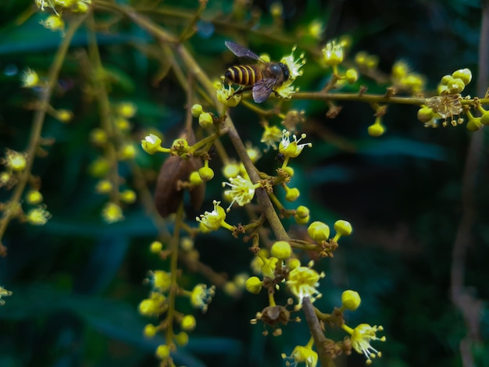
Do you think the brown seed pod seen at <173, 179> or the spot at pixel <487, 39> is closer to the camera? The brown seed pod seen at <173, 179>, I think.
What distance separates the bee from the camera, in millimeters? Approximately 116 millimetres.
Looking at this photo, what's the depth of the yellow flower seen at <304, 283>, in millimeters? 99 millimetres.
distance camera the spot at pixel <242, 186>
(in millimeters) 109 millimetres or so.
